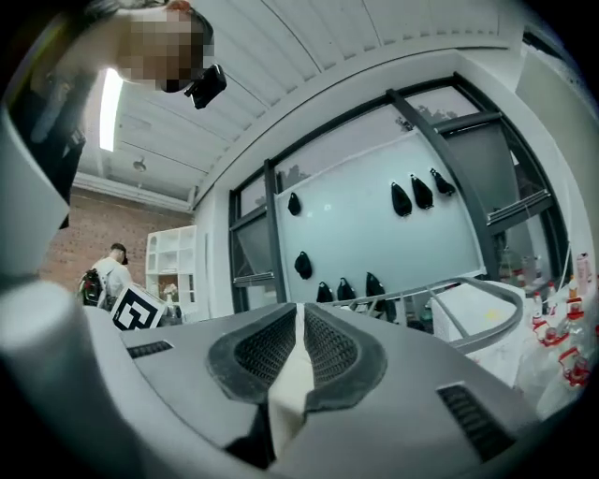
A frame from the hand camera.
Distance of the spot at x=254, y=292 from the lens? 1.84 m.
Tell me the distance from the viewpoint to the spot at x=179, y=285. 1.54 m.
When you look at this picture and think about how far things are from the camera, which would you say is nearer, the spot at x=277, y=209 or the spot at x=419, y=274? The spot at x=419, y=274.
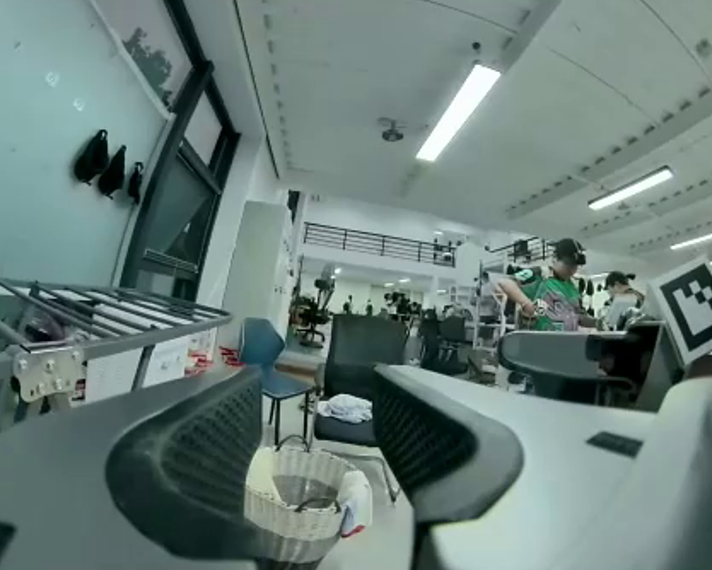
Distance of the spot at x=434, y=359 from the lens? 3.80 m.
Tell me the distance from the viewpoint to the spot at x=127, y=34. 0.59 m.
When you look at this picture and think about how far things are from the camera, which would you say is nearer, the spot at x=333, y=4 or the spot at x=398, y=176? The spot at x=333, y=4.
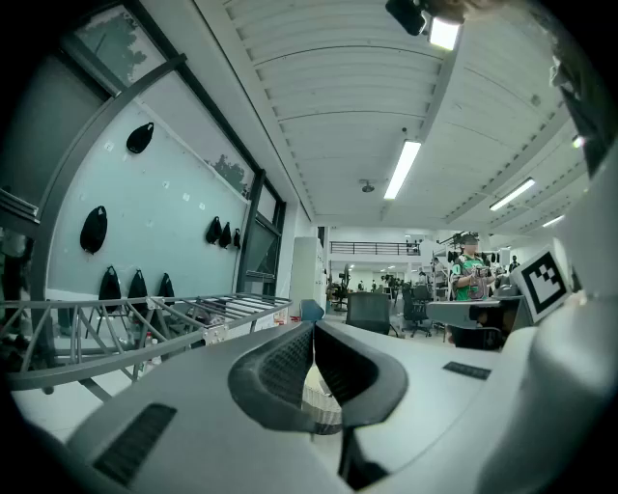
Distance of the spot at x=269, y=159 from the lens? 1.75 m.
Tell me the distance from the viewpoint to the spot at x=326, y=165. 2.17 m.
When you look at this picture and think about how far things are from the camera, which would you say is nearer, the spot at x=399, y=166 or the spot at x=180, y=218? The spot at x=180, y=218.
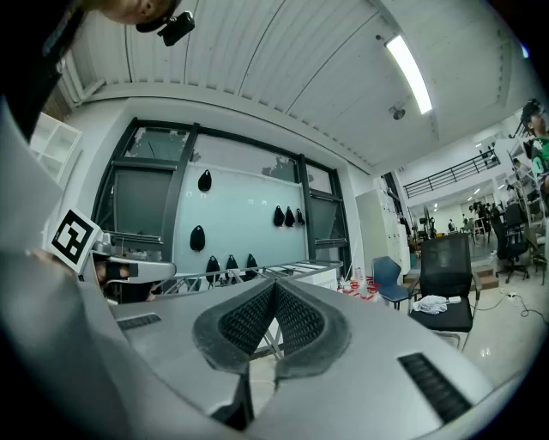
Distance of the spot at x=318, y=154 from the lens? 2.10 m.
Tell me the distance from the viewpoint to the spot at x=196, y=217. 1.23 m.
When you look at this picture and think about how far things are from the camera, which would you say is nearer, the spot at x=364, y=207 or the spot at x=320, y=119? The spot at x=320, y=119.
